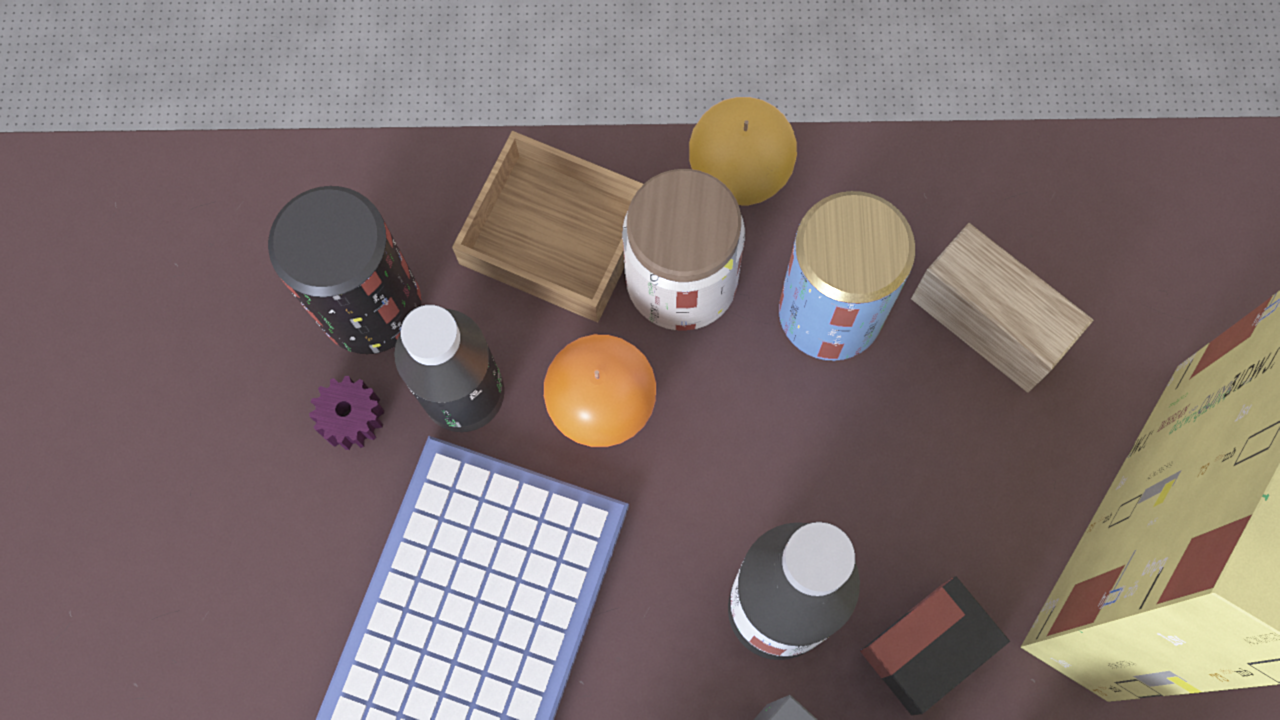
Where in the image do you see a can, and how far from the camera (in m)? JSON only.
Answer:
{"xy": [845, 274], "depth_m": 0.737}

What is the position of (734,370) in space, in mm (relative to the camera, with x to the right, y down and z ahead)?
(60, 7, 850)

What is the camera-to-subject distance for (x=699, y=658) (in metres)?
0.80

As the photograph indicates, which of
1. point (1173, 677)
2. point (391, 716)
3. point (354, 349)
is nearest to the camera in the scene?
point (1173, 677)

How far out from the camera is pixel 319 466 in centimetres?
83.8

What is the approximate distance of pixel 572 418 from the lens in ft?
2.59

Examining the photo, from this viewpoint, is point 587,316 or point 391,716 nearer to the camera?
point 391,716

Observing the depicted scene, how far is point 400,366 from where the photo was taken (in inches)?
29.79

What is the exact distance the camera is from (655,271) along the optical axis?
2.518 ft

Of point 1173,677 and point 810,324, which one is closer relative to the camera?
point 1173,677

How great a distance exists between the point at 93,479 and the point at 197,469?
6.5 centimetres

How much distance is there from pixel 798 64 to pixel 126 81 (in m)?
0.96

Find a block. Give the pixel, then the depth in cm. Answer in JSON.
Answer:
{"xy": [1000, 308], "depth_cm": 79.7}

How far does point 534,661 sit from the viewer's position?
78.6 centimetres

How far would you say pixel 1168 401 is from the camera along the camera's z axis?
2.653 ft

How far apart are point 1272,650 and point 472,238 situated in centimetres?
52.2

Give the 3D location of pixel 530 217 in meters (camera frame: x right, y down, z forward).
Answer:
(-0.071, -0.093, 0.878)

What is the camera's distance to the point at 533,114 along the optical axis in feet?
6.26

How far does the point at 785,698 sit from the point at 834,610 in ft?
0.16
